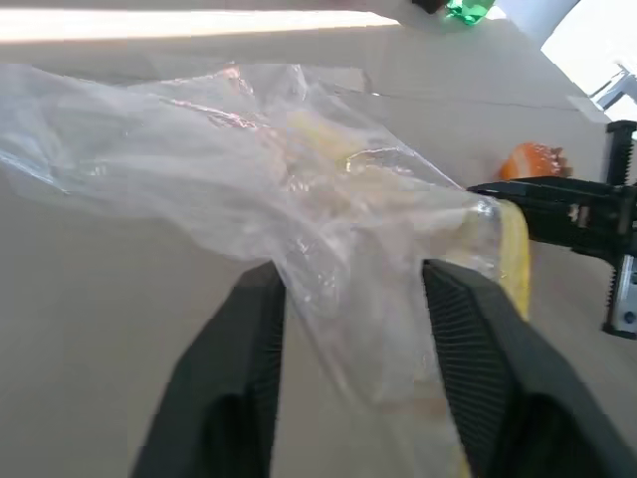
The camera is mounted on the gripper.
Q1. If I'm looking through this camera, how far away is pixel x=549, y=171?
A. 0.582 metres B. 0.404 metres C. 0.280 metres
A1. C.

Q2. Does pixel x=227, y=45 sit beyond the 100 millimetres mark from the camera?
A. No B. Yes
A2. B.

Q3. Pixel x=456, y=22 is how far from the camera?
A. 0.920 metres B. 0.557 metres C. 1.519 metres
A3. B.

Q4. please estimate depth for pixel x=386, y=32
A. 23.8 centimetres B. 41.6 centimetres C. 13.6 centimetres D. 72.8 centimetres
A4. B.

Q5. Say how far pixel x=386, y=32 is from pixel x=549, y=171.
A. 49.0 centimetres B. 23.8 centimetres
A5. B.

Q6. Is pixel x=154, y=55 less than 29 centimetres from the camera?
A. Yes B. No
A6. A.

